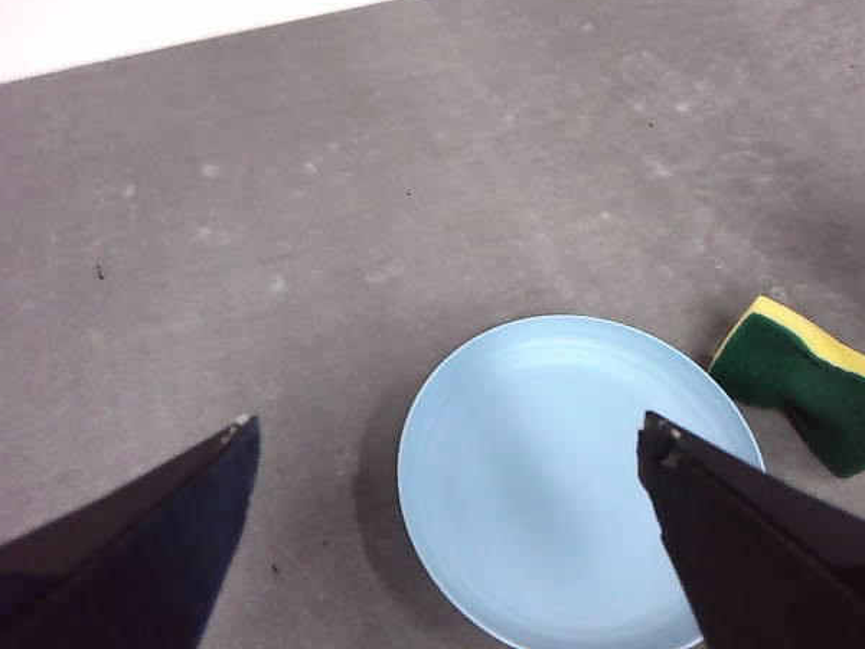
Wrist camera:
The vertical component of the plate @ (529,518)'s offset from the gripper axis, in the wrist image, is 170 mm down.
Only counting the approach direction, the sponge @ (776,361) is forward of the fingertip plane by 229 mm.
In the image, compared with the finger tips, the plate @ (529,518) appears lower.
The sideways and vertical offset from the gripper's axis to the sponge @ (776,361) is 188 mm right and 92 mm down.
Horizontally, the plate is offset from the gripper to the right.
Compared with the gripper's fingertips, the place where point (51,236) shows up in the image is higher.
